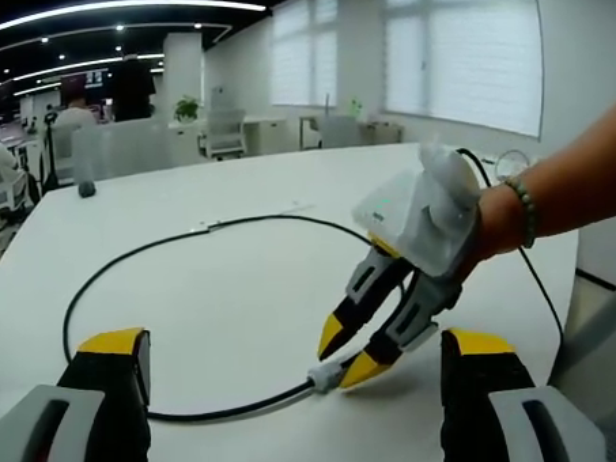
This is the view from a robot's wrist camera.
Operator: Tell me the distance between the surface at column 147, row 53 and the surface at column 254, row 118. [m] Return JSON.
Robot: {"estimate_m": 3.5}
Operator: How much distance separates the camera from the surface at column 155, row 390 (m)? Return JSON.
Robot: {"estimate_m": 0.2}
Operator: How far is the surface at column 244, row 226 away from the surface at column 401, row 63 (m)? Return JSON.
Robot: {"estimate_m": 2.7}
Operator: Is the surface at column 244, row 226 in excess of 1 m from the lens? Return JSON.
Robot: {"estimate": false}
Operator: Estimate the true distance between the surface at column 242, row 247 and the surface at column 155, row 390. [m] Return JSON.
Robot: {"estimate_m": 0.3}
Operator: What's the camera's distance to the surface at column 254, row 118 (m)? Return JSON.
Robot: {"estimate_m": 3.5}
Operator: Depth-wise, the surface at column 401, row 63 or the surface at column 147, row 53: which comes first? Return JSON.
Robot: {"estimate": "surface at column 401, row 63"}
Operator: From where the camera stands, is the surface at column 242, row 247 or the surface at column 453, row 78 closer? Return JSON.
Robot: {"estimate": "surface at column 242, row 247"}
